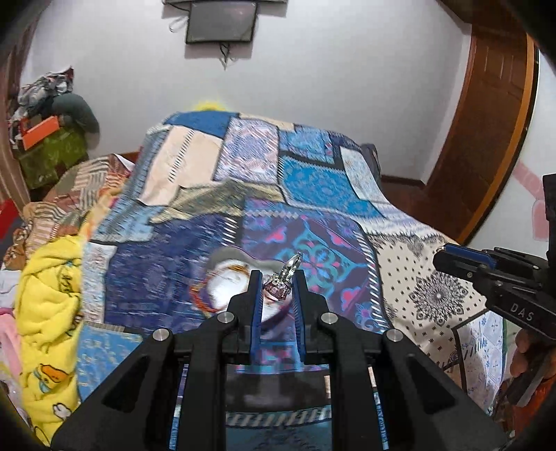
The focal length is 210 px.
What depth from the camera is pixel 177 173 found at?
0.470 m

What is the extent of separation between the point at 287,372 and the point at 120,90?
1.646 metres

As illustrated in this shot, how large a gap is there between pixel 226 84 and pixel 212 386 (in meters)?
1.434

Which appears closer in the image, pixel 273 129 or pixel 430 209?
pixel 273 129

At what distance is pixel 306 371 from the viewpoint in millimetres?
173

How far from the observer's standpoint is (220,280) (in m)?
0.217

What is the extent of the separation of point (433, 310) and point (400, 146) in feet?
6.020

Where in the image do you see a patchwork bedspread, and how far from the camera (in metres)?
(312, 180), 0.590 metres

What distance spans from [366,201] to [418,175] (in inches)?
74.38

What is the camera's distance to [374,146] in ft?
4.832

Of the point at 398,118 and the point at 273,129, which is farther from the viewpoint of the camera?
the point at 398,118

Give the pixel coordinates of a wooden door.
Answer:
[487, 121]

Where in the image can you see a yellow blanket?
(48, 295)

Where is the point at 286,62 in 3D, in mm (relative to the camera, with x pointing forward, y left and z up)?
(1065, -50, 1014)

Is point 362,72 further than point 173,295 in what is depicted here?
Yes

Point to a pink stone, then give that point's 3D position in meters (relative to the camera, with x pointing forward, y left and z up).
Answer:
(279, 286), at (0.119, -0.001, -0.036)

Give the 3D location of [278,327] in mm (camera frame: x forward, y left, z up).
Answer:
(211, 1, -112)

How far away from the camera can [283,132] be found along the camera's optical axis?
689 millimetres

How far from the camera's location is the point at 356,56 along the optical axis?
105.8 cm

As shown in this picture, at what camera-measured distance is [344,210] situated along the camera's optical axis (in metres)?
0.468

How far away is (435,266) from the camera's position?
13.8cm

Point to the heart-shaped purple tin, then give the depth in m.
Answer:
[228, 263], 0.234 m

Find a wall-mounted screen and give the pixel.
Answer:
(220, 20)
